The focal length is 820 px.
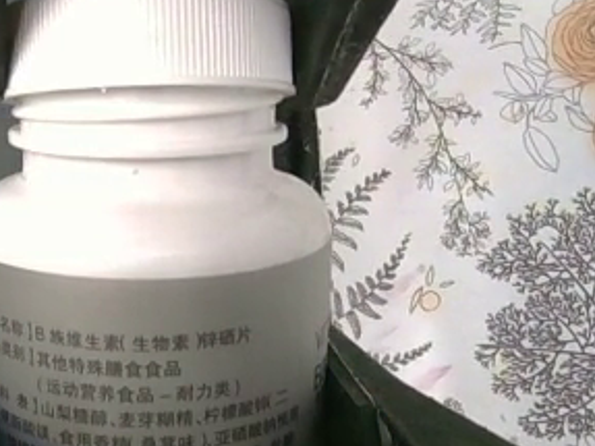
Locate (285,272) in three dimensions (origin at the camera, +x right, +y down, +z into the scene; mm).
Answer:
(-2, 6, 100)

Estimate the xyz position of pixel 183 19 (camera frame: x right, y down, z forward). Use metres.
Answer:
(-0.013, -0.023, 0.092)

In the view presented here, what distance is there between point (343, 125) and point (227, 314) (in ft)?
0.856

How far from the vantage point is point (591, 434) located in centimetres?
27.1

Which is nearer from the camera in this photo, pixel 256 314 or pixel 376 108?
pixel 256 314

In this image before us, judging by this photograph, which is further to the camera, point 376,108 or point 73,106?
point 376,108

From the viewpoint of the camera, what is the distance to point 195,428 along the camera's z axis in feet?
0.316

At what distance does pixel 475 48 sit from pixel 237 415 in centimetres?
26.6

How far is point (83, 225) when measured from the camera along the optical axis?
93 millimetres

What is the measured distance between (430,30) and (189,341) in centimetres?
27.9

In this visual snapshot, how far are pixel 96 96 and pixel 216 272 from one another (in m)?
0.025

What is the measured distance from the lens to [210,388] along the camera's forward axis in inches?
3.78

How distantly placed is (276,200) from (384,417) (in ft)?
0.095

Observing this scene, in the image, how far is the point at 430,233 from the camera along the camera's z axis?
1.039 ft

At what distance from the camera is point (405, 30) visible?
0.353 m

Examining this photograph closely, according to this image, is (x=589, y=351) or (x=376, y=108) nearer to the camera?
(x=589, y=351)

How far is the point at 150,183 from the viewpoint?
0.095 metres

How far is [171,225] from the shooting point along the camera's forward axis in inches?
3.69

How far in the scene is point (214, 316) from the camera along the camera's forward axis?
0.309 ft

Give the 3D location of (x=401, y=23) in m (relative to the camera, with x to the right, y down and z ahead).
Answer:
(0.043, -0.084, 0.355)

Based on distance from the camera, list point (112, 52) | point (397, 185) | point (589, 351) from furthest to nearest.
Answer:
point (397, 185) → point (589, 351) → point (112, 52)

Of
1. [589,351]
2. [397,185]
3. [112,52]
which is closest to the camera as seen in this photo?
[112,52]
